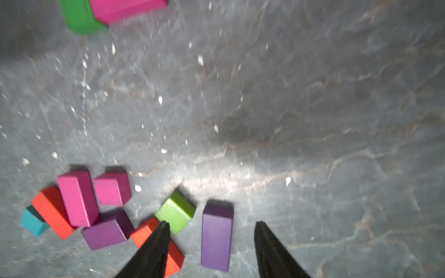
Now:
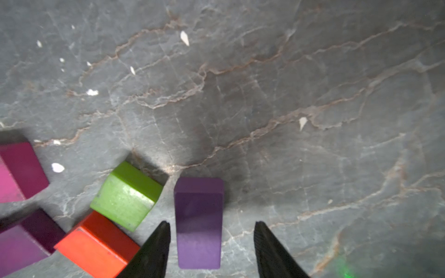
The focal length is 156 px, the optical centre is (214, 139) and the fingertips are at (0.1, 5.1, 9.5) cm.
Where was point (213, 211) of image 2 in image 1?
[226, 229]
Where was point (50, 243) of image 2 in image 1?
[127, 233]
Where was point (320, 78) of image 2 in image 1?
[298, 155]
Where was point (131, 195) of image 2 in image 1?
[178, 212]
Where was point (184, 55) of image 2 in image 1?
[215, 137]
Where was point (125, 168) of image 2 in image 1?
[175, 195]
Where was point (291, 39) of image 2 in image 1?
[278, 133]
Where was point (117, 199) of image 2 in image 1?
[170, 213]
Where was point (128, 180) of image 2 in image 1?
[177, 203]
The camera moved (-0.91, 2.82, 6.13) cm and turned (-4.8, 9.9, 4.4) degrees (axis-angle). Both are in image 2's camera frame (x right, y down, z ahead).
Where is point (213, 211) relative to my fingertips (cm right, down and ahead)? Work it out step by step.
In image 1: (226, 229)
Lens distortion: small
With the camera's turn undone = (226, 229) rotated by (4.8, -9.9, -4.4) degrees = (205, 212)
Disparity in x = 205 - 213 = -8 px, too small to triangulate
Depth ~ 8.8 cm
Right of the camera ~ -0.1 cm
Down from the camera ~ 3.8 cm
From the fingertips = (right, down, depth) - fingertips = (-0.1, 3.8, 8.8) - (0.1, 5.1, 9.5) = (-0.2, -1.3, -0.7) cm
If I closed now, would that point be between the fingertips? maybe
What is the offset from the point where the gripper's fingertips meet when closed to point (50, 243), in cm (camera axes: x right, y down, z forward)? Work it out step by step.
In image 1: (127, 233)
Lens distortion: small
With the camera's turn undone = (127, 233) rotated by (4.8, -9.9, -4.4) degrees = (101, 233)
Disparity in x = 101 - 50 = 51 px
Pixels from centre = 101 - 214 = -113 px
Depth = (focal length * move right - pixels from centre * move ahead) / disparity = (156 * (-0.91) - (-113) * 6.13) / 51 = (-141.96 - (-692.69)) / 51 = 550.73 / 51 = 10.8 cm
Right of the camera ~ -11.4 cm
Down from the camera ~ 6.8 cm
From the fingertips = (right, down, depth) - fingertips = (-11.4, 6.8, 10.8) - (0.1, 5.1, 9.5) = (-11.5, 1.7, 1.3) cm
If I closed now, would that point be between the fingertips? no
